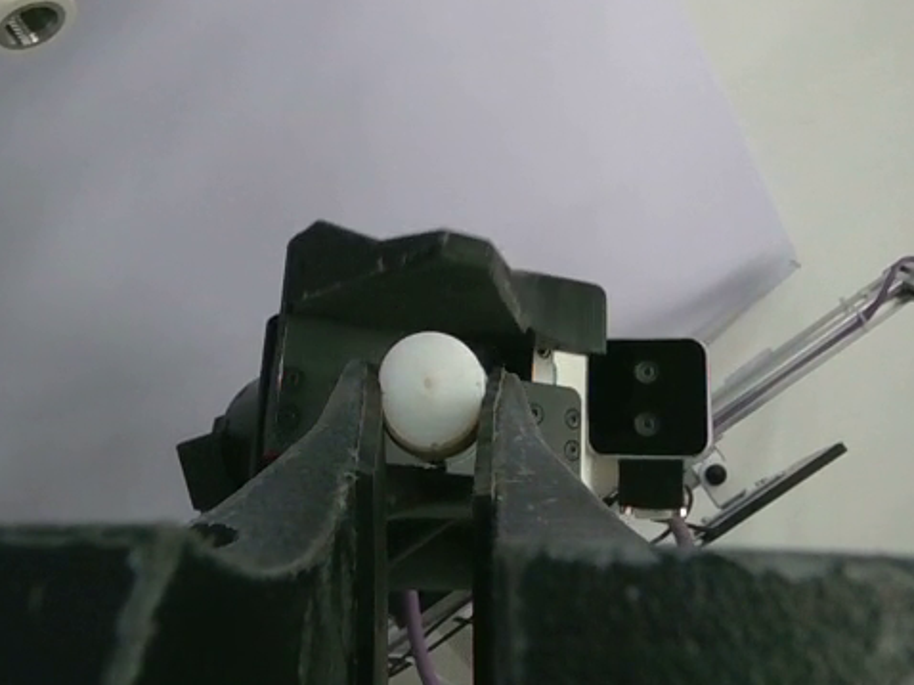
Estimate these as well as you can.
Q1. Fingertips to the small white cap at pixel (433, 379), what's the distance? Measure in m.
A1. approx 0.02 metres

